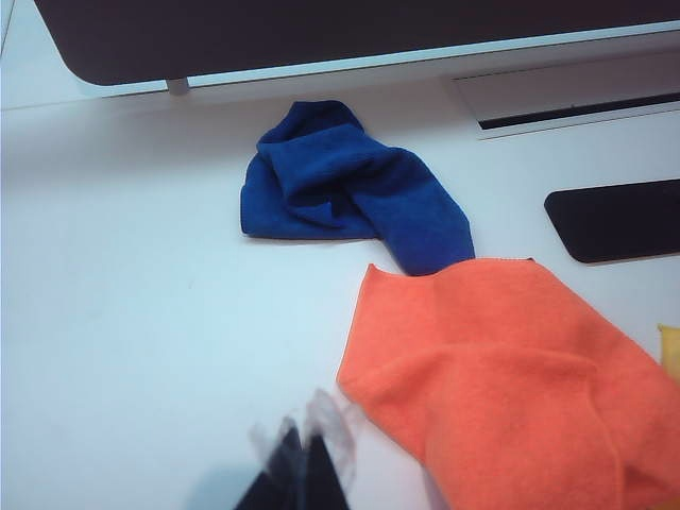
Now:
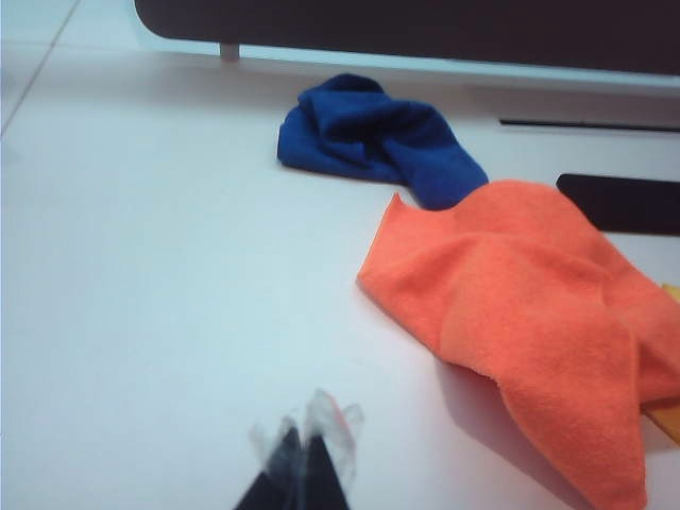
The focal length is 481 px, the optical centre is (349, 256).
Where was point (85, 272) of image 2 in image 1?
[62, 423]
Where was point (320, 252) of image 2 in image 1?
[297, 349]
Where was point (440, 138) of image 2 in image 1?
[414, 179]
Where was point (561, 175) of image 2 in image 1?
[550, 194]
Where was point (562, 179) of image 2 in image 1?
[551, 198]
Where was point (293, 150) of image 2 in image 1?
[258, 221]
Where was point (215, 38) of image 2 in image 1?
[157, 78]
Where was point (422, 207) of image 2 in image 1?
[400, 269]
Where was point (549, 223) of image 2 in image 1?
[531, 311]
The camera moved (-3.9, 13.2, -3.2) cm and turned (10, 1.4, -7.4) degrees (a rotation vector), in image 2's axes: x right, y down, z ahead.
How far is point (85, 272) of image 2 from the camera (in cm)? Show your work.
In image 1: (62, 423)
Lens distortion: small
With the camera's turn undone = (62, 423) rotated by (-10, -1.4, 7.4) degrees = (-3, 483)
Parallax in y = 483 - 272 = 211 px
Pixels from centre = 483 - 256 = 227 px
Depth = (focal length * move down - pixels from centre * move ahead) / parallax = (481 * 13.2 - 227 * (-3.2)) / 211 = (6349.2 - (-726.4)) / 211 = 7075.6 / 211 = 33.5 cm
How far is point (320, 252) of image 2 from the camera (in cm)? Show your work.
In image 1: (297, 349)
Lens distortion: small
With the camera's turn undone = (297, 349) rotated by (-10, -1.4, 7.4) degrees = (264, 431)
Parallax in y = 431 - 252 = 179 px
Pixels from centre = 431 - 256 = 175 px
Depth = (focal length * move down - pixels from centre * move ahead) / parallax = (481 * 13.2 - 175 * (-3.2)) / 179 = (6349.2 - (-560)) / 179 = 6909.2 / 179 = 38.6 cm
